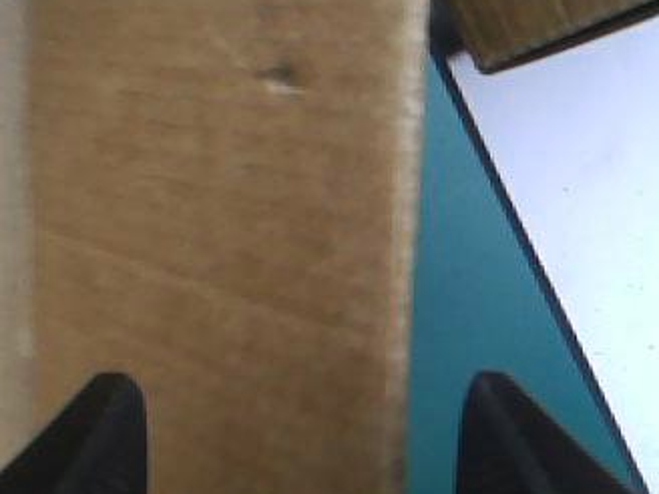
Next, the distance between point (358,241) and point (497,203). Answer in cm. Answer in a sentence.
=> The distance separating point (358,241) and point (497,203) is roughly 11.2 cm.
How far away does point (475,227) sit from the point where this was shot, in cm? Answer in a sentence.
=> Measured from the camera, point (475,227) is 23.5 cm away.
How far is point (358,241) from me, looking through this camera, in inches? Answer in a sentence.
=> Along the camera's viewing axis, point (358,241) is 5.0 in out.
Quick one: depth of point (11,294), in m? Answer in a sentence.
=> From the viewpoint of this photo, point (11,294) is 0.220 m away.
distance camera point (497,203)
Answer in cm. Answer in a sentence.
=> The depth of point (497,203) is 23.4 cm.
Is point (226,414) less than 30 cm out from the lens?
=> Yes
